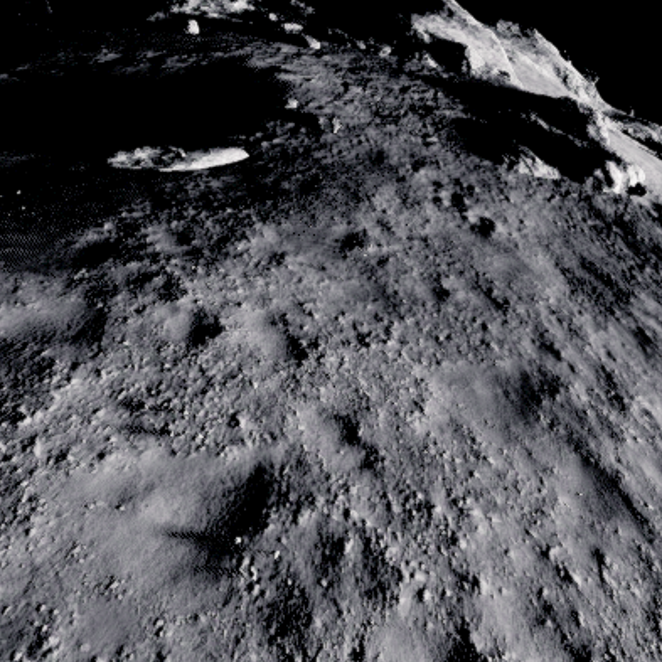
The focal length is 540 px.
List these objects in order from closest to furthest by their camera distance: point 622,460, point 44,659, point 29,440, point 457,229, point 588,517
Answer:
point 44,659, point 29,440, point 588,517, point 622,460, point 457,229

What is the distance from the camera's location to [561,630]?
14.4 feet

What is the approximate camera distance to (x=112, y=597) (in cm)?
377

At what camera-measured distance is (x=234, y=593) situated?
397 centimetres

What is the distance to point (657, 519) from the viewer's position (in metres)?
5.74

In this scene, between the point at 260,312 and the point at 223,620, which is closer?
the point at 223,620

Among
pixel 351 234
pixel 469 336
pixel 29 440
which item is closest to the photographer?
pixel 29 440

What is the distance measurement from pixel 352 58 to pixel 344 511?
24463 millimetres

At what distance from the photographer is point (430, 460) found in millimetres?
5564

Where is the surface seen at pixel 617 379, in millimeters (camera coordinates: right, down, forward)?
(4362, 718, 7993)

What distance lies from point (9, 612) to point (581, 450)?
5569mm

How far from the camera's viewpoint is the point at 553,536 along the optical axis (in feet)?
16.9

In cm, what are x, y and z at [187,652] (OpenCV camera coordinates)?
(-83, 189, 361)

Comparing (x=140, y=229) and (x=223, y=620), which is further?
(x=140, y=229)

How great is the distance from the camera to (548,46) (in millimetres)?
54448

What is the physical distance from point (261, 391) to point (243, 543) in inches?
68.0

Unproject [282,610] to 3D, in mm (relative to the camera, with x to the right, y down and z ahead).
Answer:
(-304, 1849, 3961)

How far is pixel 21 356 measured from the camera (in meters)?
5.25

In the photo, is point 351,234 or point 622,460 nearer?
point 622,460

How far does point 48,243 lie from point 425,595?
592 cm

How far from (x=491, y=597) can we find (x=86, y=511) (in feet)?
10.2

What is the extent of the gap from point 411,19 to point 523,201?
2096 cm

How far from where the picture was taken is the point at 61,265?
21.7 ft
